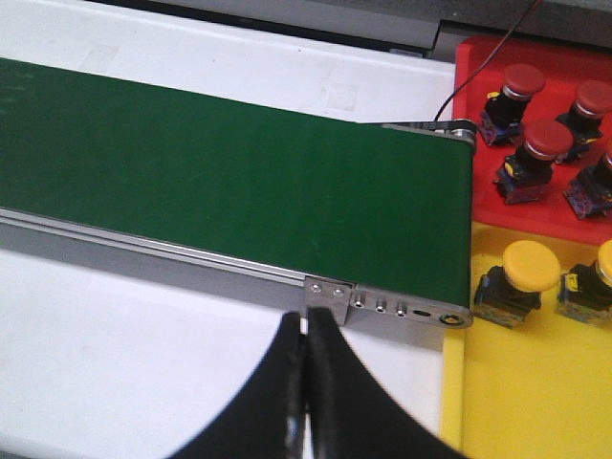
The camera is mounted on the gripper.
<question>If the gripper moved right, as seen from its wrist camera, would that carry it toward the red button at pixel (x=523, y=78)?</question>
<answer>yes</answer>
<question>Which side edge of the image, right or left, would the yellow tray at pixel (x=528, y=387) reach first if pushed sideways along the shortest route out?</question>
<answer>right</answer>
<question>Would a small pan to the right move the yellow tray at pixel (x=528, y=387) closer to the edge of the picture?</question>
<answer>no</answer>
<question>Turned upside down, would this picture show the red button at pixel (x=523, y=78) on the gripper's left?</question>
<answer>yes</answer>
